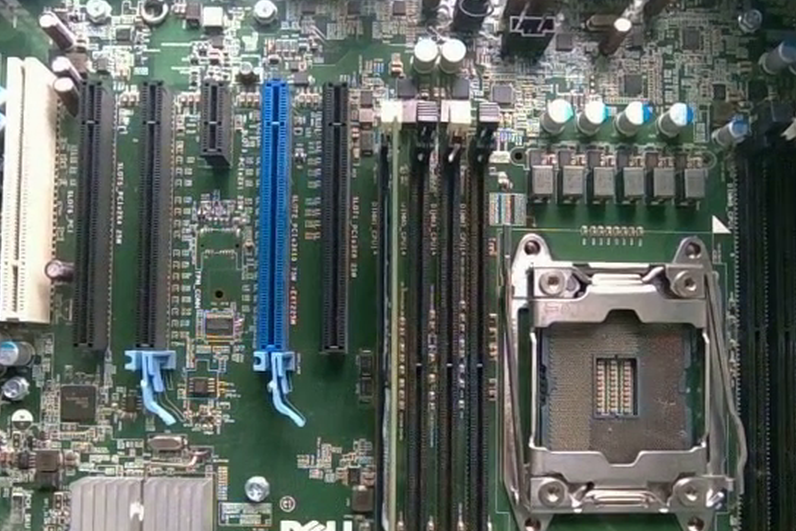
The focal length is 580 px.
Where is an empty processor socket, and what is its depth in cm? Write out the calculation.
Pixel: (616, 374)
Edge pixels: (617, 262), (619, 513)
Size in the image = √((619 − 617)² + (513 − 262)²) = 251 px
Physical size ≈ 8.5 cm
Distance = focal length × physical size / size in the image = 580 × 8.5 / 251 = 19.6 cm
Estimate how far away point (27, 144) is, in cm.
18.8
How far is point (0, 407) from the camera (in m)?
0.196
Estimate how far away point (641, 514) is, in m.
0.197
